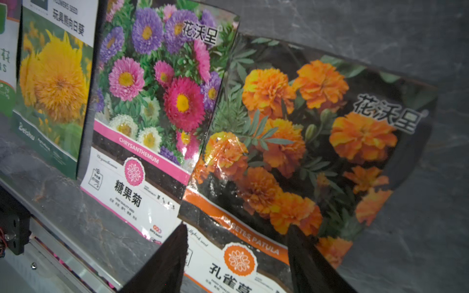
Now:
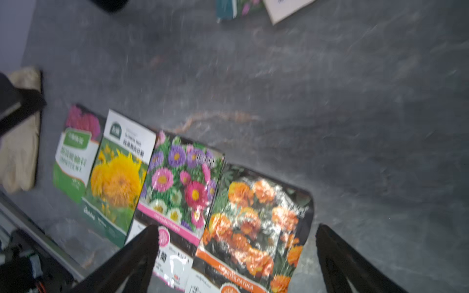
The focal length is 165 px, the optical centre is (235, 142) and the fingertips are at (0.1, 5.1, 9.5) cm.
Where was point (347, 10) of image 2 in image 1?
out of view
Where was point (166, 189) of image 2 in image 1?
[133, 96]
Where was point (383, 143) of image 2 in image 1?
out of view
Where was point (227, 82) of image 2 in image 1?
out of view
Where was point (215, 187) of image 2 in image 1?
[218, 85]
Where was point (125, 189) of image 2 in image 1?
[67, 95]
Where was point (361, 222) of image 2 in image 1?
out of view
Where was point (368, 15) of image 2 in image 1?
out of view
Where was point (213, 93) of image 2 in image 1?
out of view
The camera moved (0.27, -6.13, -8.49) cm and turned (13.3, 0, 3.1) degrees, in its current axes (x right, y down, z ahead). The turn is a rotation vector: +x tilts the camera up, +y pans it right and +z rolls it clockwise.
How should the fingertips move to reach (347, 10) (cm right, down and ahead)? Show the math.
Same point in image 1: out of view, so can't triangulate
Depth by eye ≈ 17.0 cm
Right of the camera ≈ 11.7 cm
Down from the camera ≈ -12.7 cm
Offset = (right, down, depth) - fingertips = (11.7, -12.7, 17.0) - (0.1, 5.1, 9.5) = (11.6, -17.8, 7.5) cm
Is that point where the fingertips would close? no
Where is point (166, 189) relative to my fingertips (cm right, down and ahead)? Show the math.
Same point in image 1: (133, 96)
Lens distortion: small, but non-square pixels can throw off triangulation
Depth by eye ≈ 22.9 cm
Right of the camera ≈ -9.6 cm
Down from the camera ≈ 6.1 cm
Offset = (right, down, depth) - fingertips = (-9.6, 6.1, 22.9) - (0.1, 5.1, 9.5) = (-9.7, 1.0, 13.4) cm
Is that point where the fingertips would close? no
